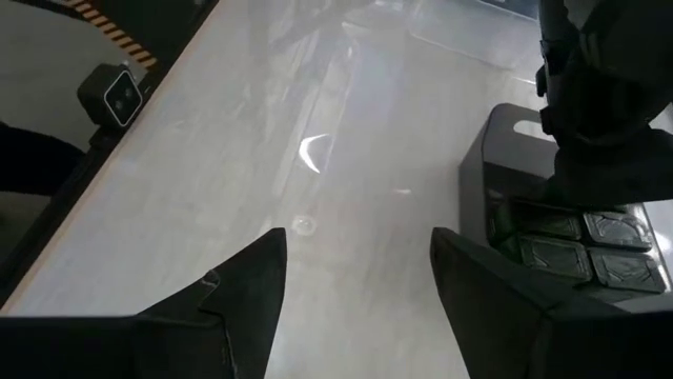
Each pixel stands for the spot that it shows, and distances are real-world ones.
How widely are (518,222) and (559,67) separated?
11.4cm

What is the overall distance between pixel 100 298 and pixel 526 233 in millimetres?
338

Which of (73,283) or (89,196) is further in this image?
(89,196)

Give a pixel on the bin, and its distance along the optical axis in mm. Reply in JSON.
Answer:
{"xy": [505, 158], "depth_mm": 327}

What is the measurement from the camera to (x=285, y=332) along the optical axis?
27.7cm

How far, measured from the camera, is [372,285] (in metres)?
0.31

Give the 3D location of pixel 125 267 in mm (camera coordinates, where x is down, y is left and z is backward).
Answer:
(66, 174, -283)

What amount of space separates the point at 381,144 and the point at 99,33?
181.8 cm

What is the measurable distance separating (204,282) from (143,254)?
0.26 metres

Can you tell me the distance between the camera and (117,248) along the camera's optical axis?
0.29m

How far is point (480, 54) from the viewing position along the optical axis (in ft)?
1.72

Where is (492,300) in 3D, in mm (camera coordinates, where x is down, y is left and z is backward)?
(24, -34, -74)

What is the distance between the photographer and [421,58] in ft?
1.62

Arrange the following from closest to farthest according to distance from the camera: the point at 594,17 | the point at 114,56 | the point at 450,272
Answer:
the point at 450,272 → the point at 594,17 → the point at 114,56

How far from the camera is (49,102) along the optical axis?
4.447ft

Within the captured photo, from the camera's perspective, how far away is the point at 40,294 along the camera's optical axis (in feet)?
0.86

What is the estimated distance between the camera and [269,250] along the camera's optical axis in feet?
0.29

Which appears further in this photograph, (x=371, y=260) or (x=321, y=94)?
(x=321, y=94)
